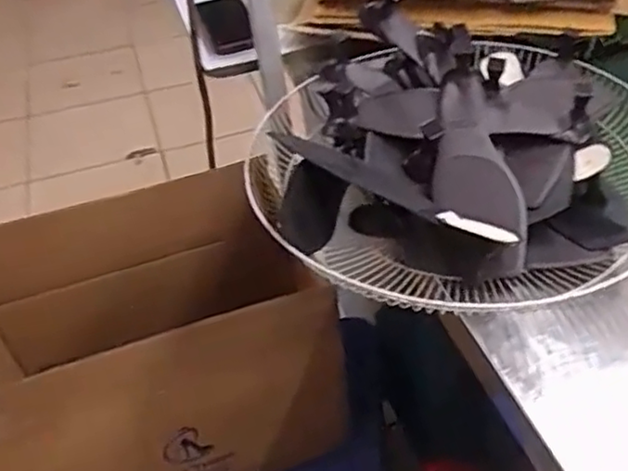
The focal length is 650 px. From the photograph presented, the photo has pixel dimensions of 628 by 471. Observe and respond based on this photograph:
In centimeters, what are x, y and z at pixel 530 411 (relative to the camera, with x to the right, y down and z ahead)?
(17.3, 14.0, 51.5)

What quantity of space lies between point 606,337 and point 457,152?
0.713 ft

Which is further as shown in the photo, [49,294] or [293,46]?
[49,294]

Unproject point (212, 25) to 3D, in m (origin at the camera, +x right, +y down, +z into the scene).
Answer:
(-0.178, -0.377, 1.169)

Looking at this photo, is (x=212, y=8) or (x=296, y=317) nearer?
(x=296, y=317)

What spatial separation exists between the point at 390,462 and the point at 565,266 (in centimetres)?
52.7

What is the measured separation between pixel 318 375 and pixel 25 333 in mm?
458

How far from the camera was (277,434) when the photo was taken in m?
0.953

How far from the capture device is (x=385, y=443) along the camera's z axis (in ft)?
3.268

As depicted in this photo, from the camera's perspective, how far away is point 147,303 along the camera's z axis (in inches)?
42.26

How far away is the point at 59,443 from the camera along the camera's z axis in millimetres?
839

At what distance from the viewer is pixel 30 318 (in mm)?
1043

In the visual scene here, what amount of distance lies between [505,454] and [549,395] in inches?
18.24

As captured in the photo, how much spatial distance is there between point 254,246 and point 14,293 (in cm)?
34.3

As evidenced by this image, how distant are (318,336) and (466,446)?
0.992 feet

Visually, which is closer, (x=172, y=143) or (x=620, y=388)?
(x=620, y=388)

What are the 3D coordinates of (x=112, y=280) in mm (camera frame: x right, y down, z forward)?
(-299, 65, 1044)

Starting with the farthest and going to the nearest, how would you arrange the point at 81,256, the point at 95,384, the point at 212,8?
1. the point at 212,8
2. the point at 81,256
3. the point at 95,384

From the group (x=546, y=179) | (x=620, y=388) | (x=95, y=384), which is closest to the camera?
(x=620, y=388)

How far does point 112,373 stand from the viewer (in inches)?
30.91

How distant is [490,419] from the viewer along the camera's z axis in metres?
0.948

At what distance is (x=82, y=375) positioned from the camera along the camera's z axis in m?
0.773

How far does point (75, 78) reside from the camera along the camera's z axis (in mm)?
2523
